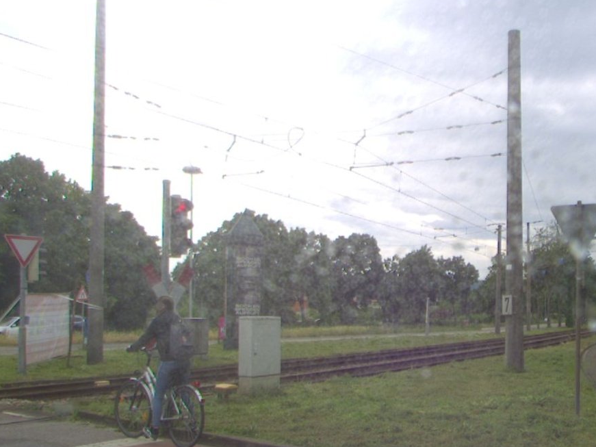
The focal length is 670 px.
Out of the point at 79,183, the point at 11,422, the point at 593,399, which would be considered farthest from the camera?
the point at 79,183

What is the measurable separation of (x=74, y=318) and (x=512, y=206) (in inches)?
474

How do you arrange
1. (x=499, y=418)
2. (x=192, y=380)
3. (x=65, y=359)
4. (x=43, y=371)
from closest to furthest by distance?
(x=192, y=380) → (x=499, y=418) → (x=43, y=371) → (x=65, y=359)

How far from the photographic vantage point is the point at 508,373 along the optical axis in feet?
54.6

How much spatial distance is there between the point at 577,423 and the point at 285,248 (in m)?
69.8

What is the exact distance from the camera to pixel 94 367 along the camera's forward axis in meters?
18.9

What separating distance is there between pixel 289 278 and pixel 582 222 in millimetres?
66111

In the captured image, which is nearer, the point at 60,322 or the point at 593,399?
the point at 593,399

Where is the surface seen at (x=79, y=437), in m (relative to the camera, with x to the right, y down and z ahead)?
(-2.67, 2.56, 8.62)

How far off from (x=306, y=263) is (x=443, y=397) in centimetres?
6449

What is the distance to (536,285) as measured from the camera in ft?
248

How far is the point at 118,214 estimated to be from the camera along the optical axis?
6385cm

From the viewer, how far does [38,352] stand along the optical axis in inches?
743

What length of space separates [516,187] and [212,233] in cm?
6617

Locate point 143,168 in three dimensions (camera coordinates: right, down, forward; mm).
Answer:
(-4245, -1413, 20194)

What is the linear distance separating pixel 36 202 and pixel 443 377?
48193 mm

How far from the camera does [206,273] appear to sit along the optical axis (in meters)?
73.7

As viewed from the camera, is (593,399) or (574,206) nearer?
(574,206)

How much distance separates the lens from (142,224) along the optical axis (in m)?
66.6

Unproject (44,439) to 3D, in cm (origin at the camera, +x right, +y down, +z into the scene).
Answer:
(-303, 253, 847)

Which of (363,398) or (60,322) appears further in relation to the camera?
(60,322)

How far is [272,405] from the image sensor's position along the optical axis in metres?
9.82

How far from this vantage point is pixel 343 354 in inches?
1077
